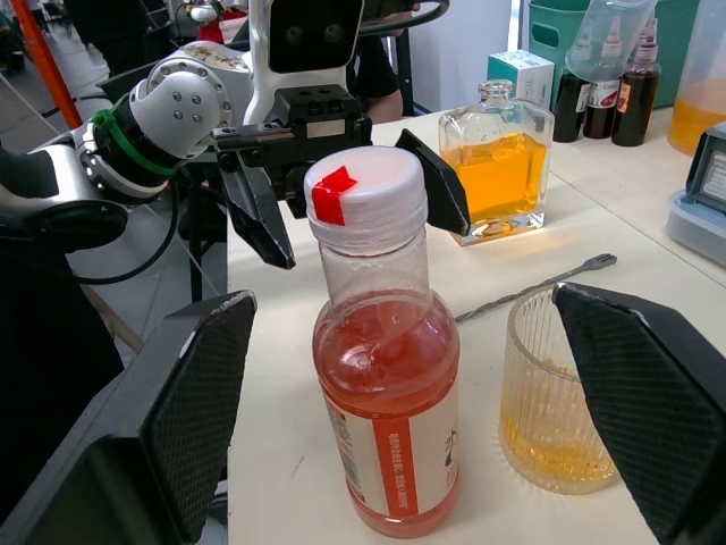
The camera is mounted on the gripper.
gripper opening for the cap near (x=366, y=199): 1.4 in
